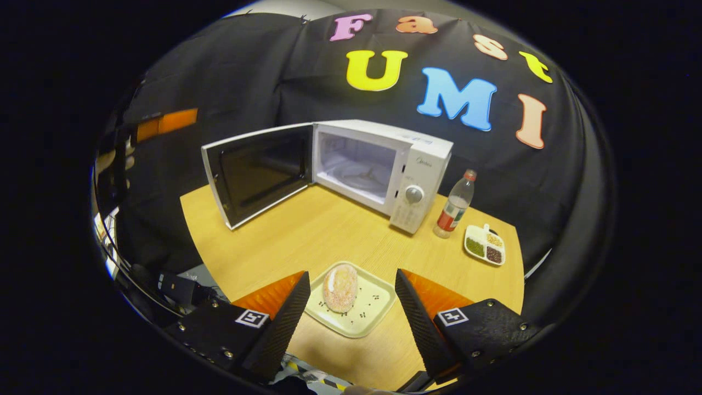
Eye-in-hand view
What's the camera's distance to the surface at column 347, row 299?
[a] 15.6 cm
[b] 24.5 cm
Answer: [b] 24.5 cm
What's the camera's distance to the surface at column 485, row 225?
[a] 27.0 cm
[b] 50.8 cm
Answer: [b] 50.8 cm
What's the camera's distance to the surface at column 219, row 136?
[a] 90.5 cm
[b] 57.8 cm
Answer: [a] 90.5 cm
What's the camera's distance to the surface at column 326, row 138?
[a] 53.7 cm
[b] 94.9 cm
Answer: [a] 53.7 cm
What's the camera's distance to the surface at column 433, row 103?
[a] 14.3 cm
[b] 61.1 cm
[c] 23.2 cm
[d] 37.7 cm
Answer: [b] 61.1 cm
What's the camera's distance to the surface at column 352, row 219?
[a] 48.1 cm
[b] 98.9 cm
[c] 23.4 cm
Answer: [a] 48.1 cm
